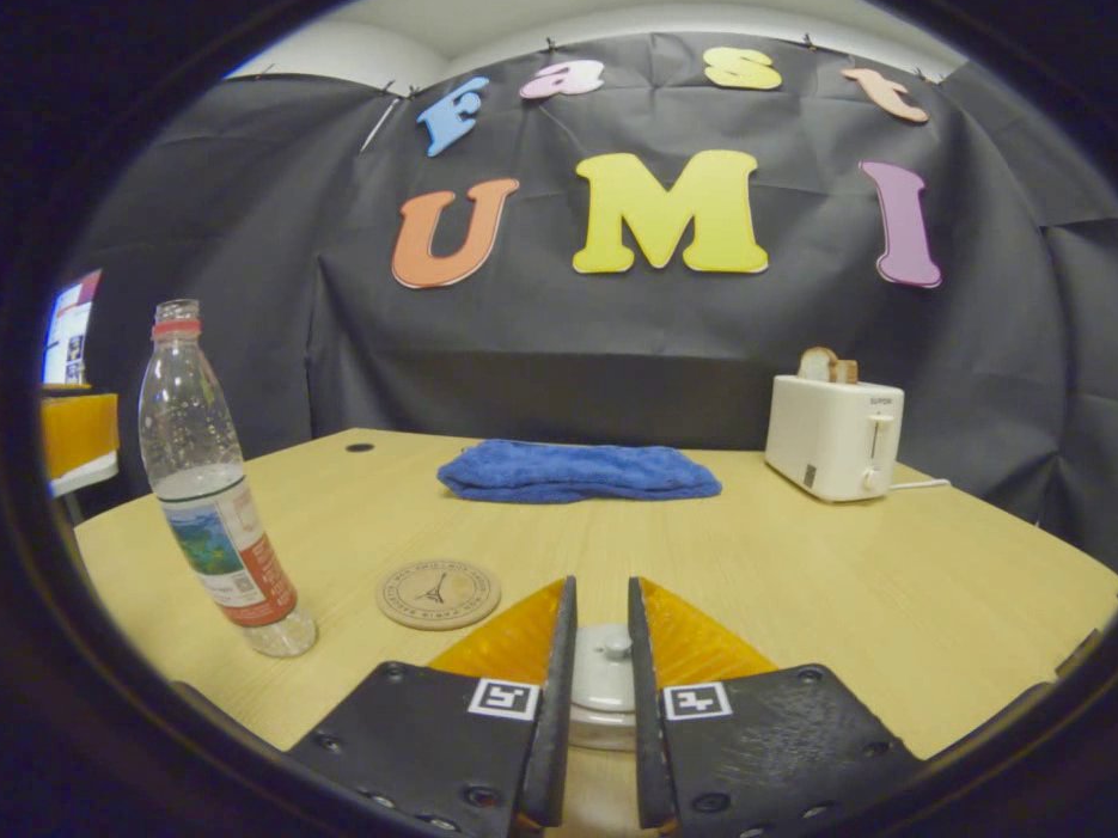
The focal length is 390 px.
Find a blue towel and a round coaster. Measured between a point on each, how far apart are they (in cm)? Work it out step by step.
Blue towel: pixel (580, 470), depth ≈ 49.0 cm
Round coaster: pixel (438, 593), depth ≈ 23.6 cm
Offset in the image plane ≈ 11.8 cm
Depth offset = 49.0 - 23.6 = 25.4 cm
Total distance = √(offset in the image plane² + depth offset²) = √(11.8² + 25.4²) = 28.0 cm
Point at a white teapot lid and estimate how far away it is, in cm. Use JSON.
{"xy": [602, 685], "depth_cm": 8.7}
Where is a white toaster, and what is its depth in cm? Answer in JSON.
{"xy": [834, 438], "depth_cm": 42.7}
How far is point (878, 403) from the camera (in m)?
0.398
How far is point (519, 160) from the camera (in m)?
0.659
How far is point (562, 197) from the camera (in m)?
0.658
